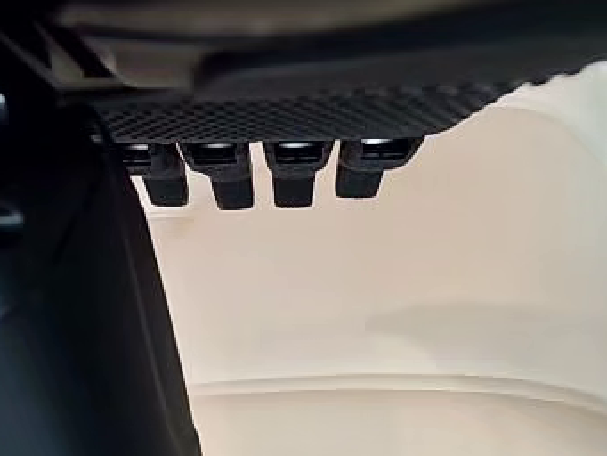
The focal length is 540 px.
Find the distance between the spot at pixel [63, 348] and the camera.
5.2 centimeters
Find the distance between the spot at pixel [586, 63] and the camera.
6.3 centimeters
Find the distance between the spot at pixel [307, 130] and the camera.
8.6 centimeters
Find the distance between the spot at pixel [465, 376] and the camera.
25.8 centimeters
